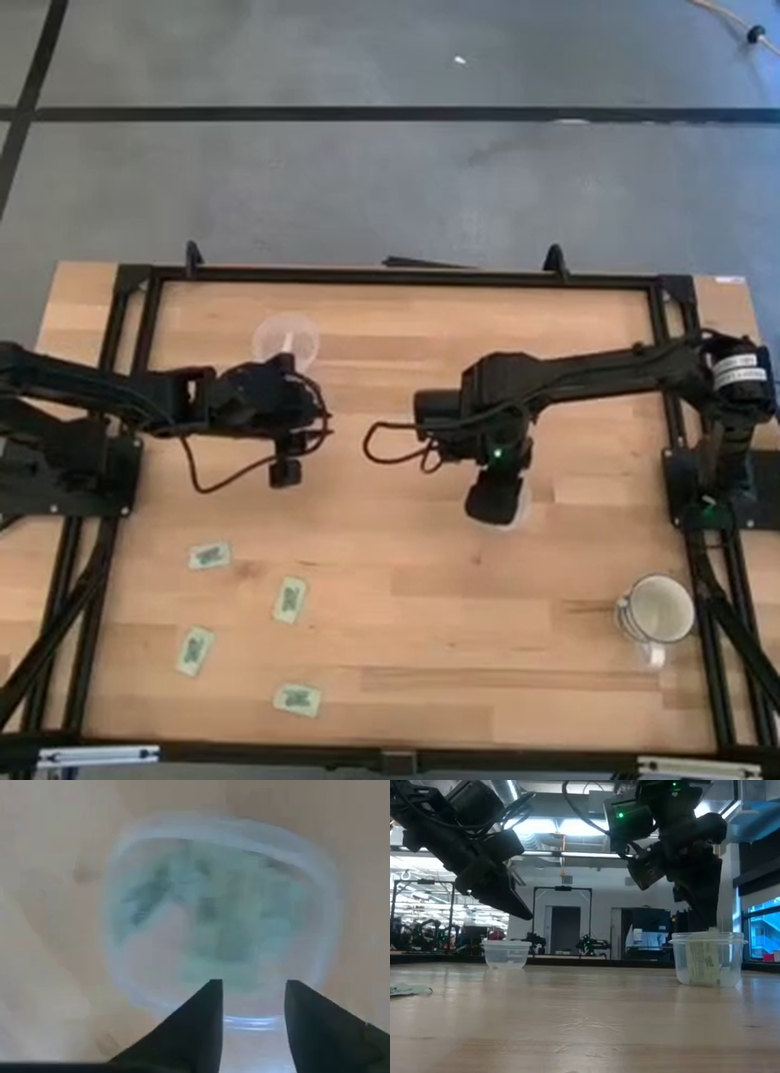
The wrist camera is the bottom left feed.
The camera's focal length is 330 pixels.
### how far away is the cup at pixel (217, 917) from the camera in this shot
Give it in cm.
17.2 cm.

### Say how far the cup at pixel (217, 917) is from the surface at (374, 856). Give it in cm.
8.0 cm.

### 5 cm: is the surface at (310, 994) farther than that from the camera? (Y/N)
Y.

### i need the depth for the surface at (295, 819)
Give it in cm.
14.1 cm.

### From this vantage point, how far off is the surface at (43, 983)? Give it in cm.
24.1 cm.

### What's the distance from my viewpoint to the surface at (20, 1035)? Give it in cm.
28.4 cm.

